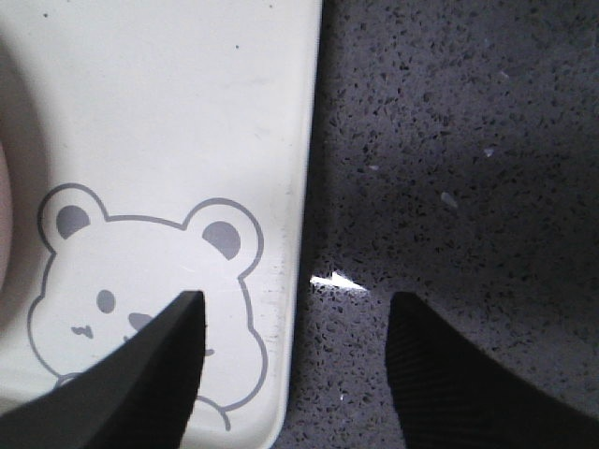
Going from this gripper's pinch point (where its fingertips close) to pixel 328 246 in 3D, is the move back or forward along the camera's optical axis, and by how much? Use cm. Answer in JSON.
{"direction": "forward", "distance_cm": 6.6}

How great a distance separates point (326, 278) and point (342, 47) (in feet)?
0.295

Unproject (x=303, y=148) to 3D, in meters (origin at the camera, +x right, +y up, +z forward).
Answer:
(0.002, 0.024, 0.179)

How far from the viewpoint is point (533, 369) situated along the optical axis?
6.80 inches

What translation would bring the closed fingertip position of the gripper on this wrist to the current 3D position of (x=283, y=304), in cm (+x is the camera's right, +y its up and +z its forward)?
(-0.6, -0.8, 6.7)

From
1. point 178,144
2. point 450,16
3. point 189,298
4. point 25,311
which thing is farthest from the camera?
point 25,311

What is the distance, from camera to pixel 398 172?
0.577 feet

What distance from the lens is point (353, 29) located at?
173 mm

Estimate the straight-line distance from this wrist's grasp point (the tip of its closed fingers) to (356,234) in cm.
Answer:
7.0

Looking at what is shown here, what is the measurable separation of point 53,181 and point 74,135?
0.023m

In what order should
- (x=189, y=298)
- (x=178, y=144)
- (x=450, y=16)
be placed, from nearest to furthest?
1. (x=189, y=298)
2. (x=450, y=16)
3. (x=178, y=144)

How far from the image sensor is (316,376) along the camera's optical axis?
19.2cm

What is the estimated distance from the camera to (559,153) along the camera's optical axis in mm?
164

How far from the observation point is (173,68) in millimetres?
187

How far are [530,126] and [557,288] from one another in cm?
5.9

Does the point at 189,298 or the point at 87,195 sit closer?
the point at 189,298

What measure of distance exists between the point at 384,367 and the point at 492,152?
0.301ft

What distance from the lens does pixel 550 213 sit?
16.7 centimetres

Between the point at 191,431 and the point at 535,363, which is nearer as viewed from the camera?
the point at 535,363

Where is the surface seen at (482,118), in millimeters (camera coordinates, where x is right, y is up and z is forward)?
(66, 33, 167)

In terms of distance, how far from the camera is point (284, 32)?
176 millimetres

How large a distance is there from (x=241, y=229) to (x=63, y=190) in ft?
0.266

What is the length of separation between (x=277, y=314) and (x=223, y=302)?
0.023 m

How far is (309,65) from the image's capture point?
0.574ft

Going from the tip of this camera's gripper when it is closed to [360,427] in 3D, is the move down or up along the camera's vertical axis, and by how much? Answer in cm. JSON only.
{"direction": "down", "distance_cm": 5.8}

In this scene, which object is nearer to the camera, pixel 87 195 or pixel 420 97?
pixel 420 97

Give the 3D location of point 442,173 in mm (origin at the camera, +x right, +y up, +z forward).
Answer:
(53, 13, 173)
